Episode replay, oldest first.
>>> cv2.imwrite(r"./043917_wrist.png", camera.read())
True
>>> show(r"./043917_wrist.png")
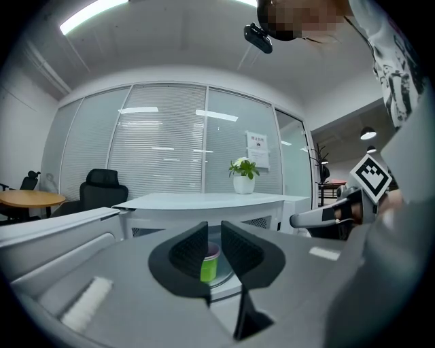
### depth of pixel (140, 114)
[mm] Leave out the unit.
936

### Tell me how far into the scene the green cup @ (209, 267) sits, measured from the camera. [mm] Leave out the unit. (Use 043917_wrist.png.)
175

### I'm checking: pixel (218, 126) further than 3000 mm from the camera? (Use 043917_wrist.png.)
nope

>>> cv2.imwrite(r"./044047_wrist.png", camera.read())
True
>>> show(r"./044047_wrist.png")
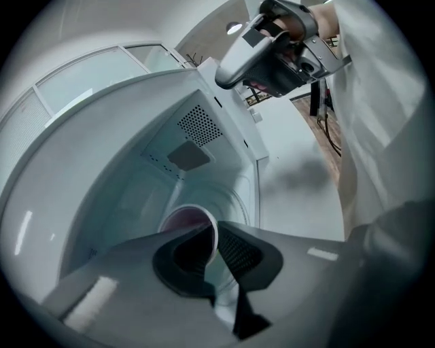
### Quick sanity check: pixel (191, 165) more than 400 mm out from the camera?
nope

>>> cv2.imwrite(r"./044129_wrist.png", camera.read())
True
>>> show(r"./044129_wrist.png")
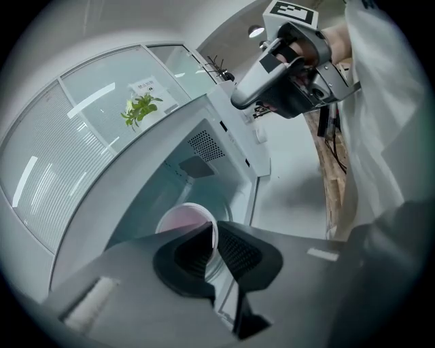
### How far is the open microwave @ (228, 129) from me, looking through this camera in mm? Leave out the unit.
199

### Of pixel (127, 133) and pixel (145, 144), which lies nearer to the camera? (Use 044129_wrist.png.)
pixel (145, 144)

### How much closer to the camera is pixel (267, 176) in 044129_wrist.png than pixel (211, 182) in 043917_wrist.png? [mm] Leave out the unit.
774

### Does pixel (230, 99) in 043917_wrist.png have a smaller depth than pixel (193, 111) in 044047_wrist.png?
nope

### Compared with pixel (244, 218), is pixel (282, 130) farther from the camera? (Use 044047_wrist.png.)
yep

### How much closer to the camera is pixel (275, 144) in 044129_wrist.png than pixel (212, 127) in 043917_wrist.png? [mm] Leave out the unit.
786

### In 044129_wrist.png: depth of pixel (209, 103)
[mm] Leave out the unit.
165

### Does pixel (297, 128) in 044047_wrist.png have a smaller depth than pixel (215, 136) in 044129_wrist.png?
nope

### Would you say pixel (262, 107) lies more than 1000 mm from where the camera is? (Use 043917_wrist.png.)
yep

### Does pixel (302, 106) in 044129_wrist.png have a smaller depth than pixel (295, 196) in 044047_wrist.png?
yep

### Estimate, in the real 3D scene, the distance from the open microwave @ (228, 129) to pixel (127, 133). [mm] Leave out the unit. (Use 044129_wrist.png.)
292

